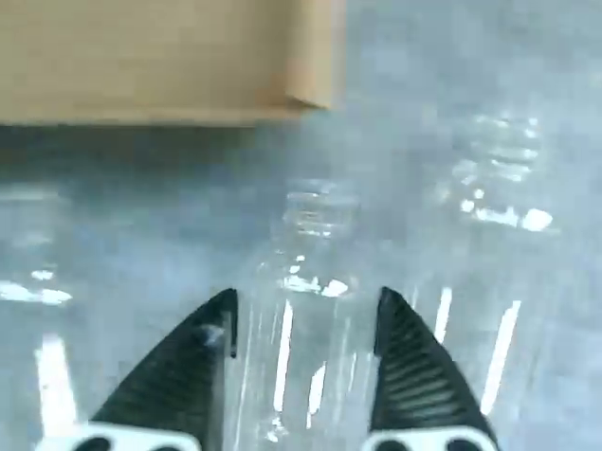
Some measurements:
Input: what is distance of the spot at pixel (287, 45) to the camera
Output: Looks like 0.122 m.
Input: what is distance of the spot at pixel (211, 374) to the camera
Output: Looks like 0.094 m.
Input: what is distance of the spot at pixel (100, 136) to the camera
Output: Looks like 0.130 m.
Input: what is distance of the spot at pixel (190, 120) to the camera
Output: Looks like 0.128 m.
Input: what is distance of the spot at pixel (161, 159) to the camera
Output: Looks like 0.131 m.
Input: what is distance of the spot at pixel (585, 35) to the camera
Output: Looks like 0.121 m.
